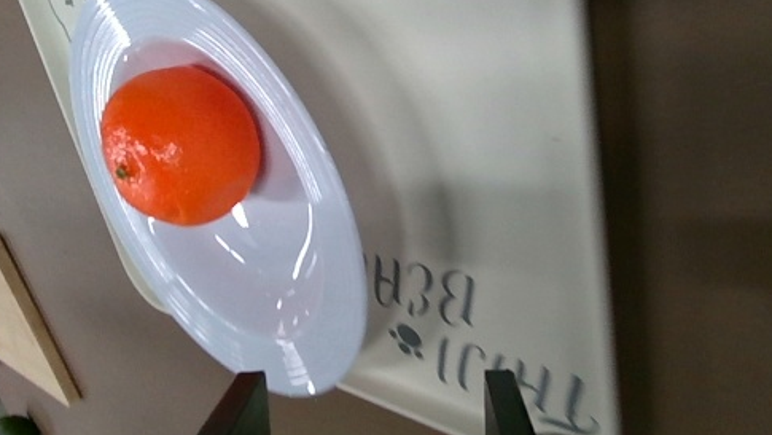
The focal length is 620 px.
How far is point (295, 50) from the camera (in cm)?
26.9
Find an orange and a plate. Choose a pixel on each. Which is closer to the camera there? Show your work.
Orange: at (180, 145), depth: about 26.8 cm
Plate: at (293, 297), depth: about 33.3 cm
Compare the depths: 26.8 < 33.3
Answer: orange
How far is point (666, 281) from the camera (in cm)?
20.5
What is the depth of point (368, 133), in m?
0.261
